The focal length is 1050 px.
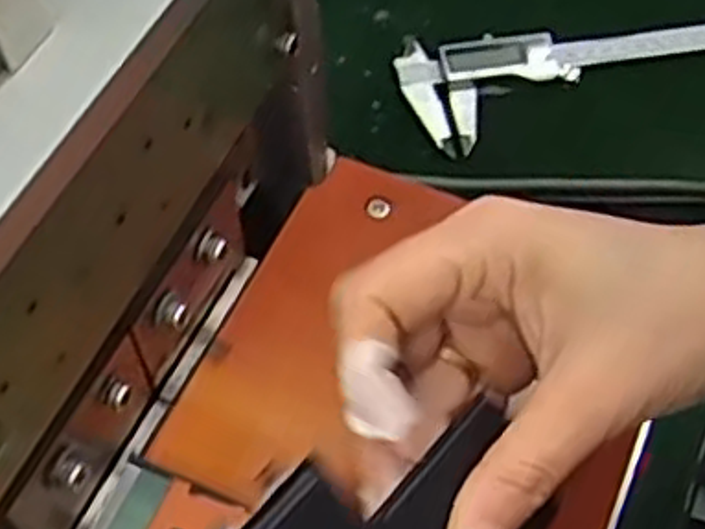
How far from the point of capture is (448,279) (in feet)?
0.822

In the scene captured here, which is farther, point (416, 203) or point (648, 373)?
point (416, 203)

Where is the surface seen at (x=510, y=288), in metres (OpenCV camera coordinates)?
(0.039, 0.006, 0.256)

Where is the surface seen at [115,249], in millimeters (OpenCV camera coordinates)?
(-60, -4, 273)

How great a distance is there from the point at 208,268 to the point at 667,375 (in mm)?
147

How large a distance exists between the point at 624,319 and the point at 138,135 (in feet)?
0.419

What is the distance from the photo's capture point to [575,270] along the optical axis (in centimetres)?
25.3

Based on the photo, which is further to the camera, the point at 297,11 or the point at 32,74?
the point at 297,11

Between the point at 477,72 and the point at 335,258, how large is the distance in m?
0.215

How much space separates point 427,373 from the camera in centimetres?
27.7

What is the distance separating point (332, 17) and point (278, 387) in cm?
29.2

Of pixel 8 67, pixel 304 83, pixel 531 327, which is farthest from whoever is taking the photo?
pixel 304 83

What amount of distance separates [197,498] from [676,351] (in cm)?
14.5

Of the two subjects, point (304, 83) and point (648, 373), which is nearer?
point (648, 373)

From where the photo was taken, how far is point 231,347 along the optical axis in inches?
13.67

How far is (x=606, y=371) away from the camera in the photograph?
25.0 cm

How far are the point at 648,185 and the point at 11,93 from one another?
34.2cm

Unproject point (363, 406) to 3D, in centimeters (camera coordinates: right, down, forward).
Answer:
(0.3, 3.3, 24.3)

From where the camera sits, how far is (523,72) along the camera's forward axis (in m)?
0.555

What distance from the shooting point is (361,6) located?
0.588 metres

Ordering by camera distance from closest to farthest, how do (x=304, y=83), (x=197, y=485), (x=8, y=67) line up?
(x=8, y=67) < (x=197, y=485) < (x=304, y=83)

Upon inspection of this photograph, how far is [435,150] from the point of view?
0.531m

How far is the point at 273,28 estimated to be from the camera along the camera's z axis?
321 mm
